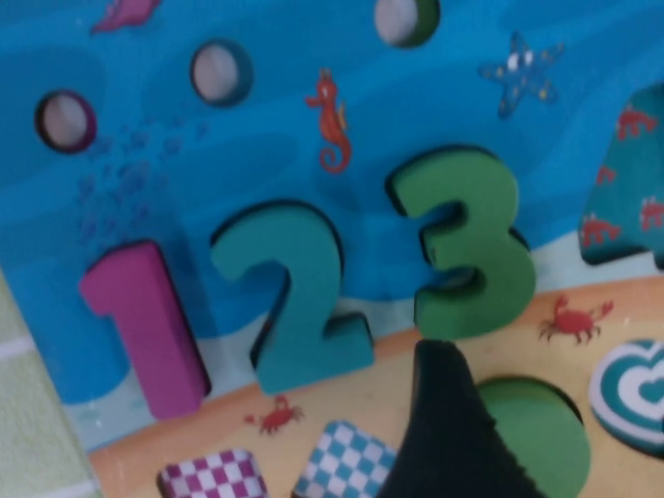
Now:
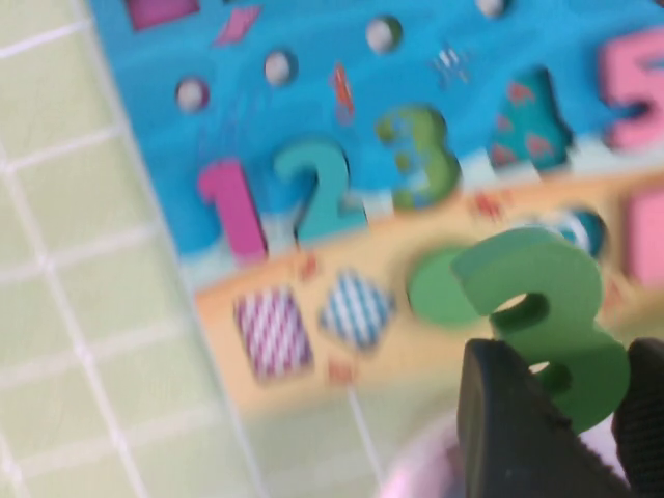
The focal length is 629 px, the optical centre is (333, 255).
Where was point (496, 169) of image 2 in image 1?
[589, 259]
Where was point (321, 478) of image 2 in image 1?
out of view
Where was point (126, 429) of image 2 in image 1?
out of view
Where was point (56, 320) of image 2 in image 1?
out of view
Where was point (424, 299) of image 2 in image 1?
hidden
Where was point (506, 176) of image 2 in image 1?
[606, 272]
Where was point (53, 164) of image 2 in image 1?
out of view
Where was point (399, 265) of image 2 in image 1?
hidden
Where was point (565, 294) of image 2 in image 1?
out of view
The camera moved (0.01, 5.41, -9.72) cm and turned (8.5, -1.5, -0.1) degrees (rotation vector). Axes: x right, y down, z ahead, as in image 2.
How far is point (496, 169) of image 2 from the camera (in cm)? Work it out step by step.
Match in image 1: (589, 259)
Lens distortion: small
Corrected for the turn = (589, 259) rotated by (-8.5, 1.5, 0.1) degrees = (612, 354)
Disparity in y = 354 - 169 = 185 px
Pixels from centre = 354 - 255 = 99 px
Depth = (focal length * move down - pixels from centre * move ahead) / disparity = (629 * 5.41 - 99 * (-9.72)) / 185 = (3402.89 - (-962.28)) / 185 = 4365.17 / 185 = 23.6 cm
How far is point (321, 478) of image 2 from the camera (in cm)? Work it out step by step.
Match in image 1: out of view, so can't triangulate
Estimated depth: about 26.4 cm
